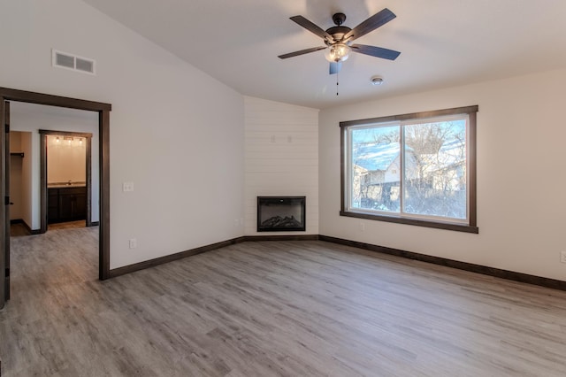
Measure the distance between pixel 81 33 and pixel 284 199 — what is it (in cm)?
392

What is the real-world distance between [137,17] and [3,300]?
3474mm

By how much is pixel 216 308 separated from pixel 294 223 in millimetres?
3042

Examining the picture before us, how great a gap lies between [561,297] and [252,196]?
4.61 m

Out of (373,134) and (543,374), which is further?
(373,134)

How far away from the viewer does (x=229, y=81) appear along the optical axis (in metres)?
4.92

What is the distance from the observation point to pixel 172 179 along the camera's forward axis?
4.34 meters

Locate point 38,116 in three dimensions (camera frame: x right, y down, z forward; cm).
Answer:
(-544, -160, 622)

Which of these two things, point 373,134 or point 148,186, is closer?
point 148,186

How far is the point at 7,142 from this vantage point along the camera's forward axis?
2990 millimetres

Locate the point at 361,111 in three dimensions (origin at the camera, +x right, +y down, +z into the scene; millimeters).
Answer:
(1417, -1401, 5062)

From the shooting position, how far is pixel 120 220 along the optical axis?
3775 millimetres

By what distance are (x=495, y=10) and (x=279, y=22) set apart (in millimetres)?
1988

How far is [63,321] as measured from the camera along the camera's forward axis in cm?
261

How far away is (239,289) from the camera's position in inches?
131

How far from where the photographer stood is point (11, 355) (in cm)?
213

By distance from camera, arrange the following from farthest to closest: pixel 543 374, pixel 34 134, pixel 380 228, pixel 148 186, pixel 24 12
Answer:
1. pixel 34 134
2. pixel 380 228
3. pixel 148 186
4. pixel 24 12
5. pixel 543 374

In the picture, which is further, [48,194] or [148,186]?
[48,194]

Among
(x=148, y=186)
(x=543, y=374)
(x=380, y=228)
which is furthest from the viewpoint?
(x=380, y=228)

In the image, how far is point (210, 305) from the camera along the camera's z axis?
293cm

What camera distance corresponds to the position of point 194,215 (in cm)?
469

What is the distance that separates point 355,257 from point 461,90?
2.92m

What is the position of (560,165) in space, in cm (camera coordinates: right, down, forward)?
(332, -28, 335)
